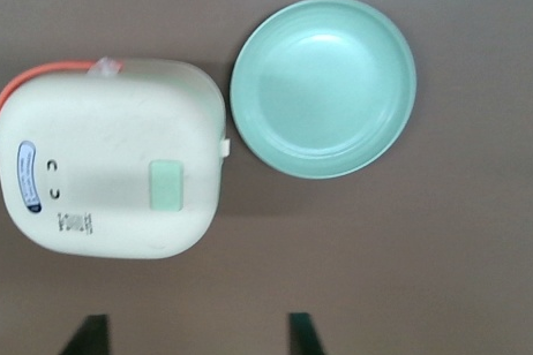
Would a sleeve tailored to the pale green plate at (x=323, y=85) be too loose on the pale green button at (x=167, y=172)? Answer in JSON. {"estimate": "yes"}
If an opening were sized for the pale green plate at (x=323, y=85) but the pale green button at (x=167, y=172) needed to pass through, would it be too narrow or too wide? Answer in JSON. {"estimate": "too wide"}
